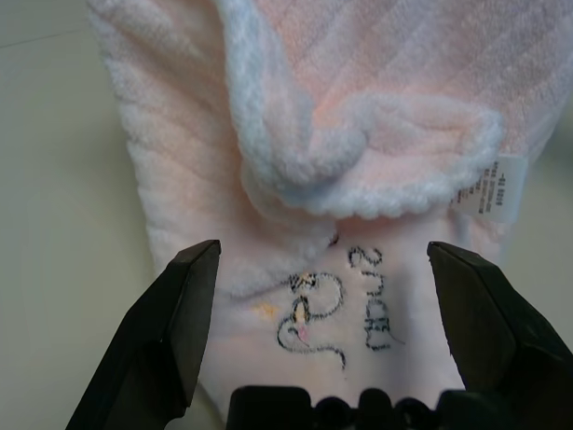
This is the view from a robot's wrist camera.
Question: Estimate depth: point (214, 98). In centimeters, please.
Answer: 13.3 centimeters

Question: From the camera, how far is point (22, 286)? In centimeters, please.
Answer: 17.2 centimeters

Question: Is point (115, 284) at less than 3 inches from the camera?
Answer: No

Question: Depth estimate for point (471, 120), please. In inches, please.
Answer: 5.5 inches

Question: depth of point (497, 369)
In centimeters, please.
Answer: 7.6 centimeters

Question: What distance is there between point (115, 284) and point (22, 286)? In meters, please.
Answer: 0.042 meters

